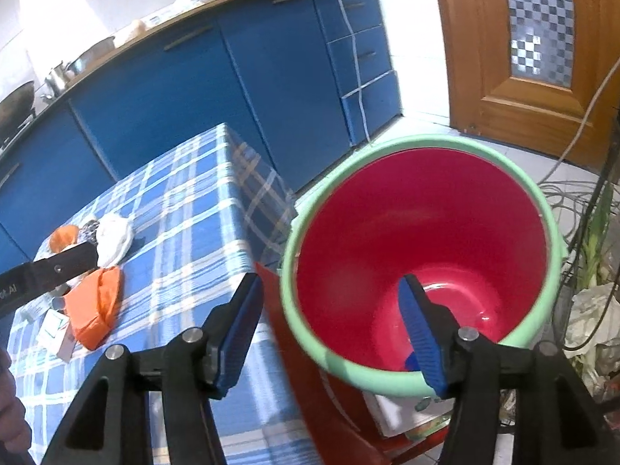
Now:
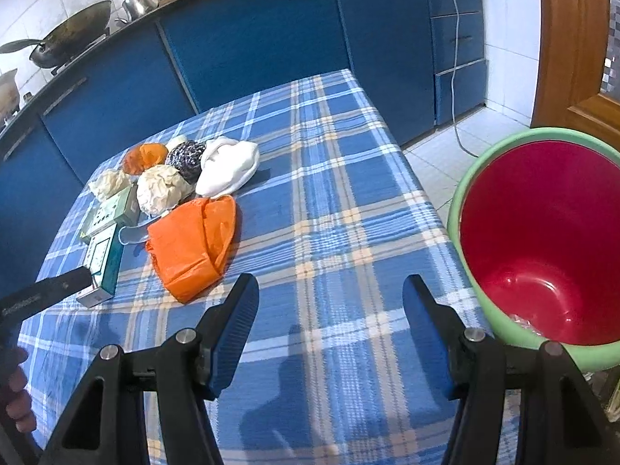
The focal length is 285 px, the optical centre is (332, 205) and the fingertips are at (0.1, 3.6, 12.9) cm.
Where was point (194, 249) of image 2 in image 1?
[91, 310]
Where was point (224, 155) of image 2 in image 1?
[110, 230]
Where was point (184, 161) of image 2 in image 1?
[88, 239]
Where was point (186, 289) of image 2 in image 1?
[90, 340]
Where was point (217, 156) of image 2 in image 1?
[106, 232]
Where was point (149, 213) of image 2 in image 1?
[68, 285]
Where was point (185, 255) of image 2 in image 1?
[86, 315]
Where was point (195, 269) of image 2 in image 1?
[92, 325]
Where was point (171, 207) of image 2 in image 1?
[81, 278]
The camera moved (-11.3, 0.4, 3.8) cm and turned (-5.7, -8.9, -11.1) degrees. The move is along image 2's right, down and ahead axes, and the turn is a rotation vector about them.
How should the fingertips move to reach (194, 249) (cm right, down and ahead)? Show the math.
In image 1: (91, 310)
Lens distortion: too large to triangulate
Depth ~ 18.9 cm
Right of the camera ~ -10.1 cm
Down from the camera ~ 3.2 cm
Offset = (right, down, depth) - fingertips = (-10.1, 3.2, 18.9) - (0.1, 3.6, 12.9) = (-10.2, -0.4, 6.0) cm
Would the fingertips close on that exact spot? no
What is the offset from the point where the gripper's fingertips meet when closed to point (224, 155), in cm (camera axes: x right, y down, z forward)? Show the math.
In image 1: (110, 230)
Lens distortion: too large to triangulate
Depth ~ 25.3 cm
Right of the camera ~ -10.2 cm
Down from the camera ~ -4.8 cm
Offset = (right, down, depth) - fingertips = (-10.2, -4.8, 25.3) - (0.1, 3.6, 12.9) = (-10.3, -8.4, 12.4) cm
Would the fingertips close on that exact spot? no
